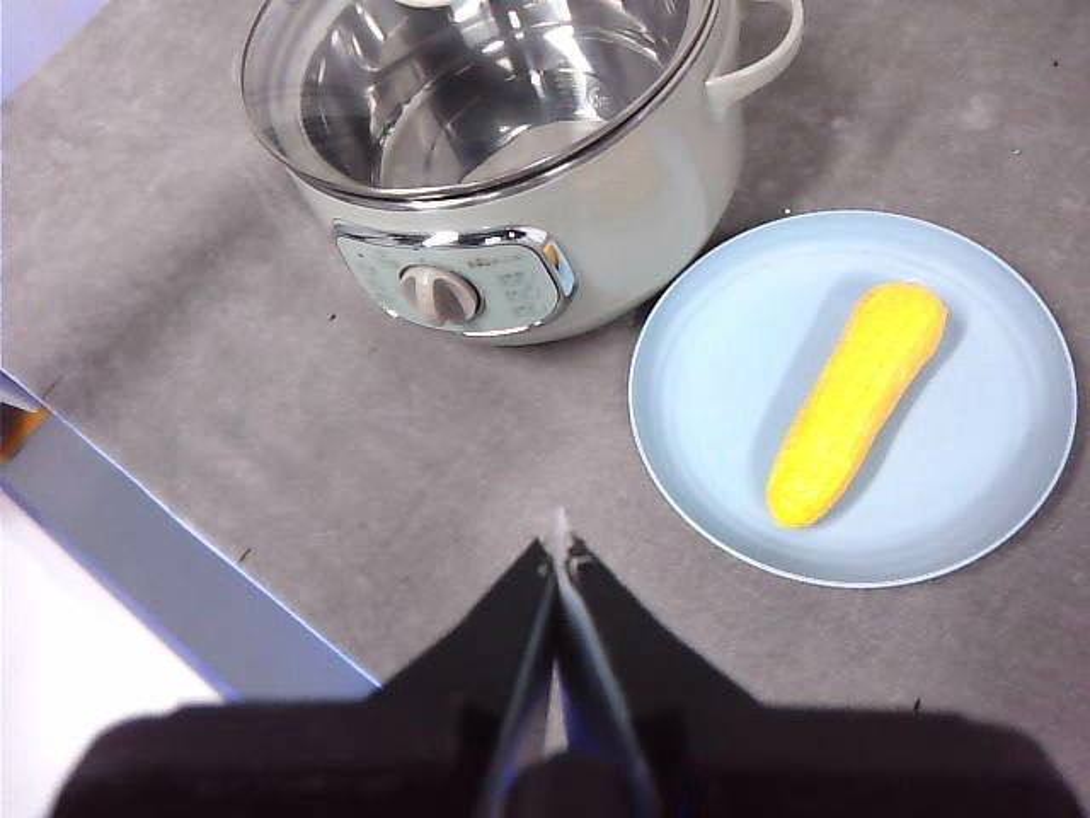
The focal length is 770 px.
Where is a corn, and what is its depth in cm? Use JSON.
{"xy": [855, 403], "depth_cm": 34.5}
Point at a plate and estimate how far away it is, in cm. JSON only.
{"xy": [1005, 411], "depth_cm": 36.1}
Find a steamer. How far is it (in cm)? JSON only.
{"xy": [511, 186], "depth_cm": 32.7}
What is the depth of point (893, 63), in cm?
47.5
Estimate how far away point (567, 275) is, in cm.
36.7
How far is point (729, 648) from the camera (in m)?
0.35
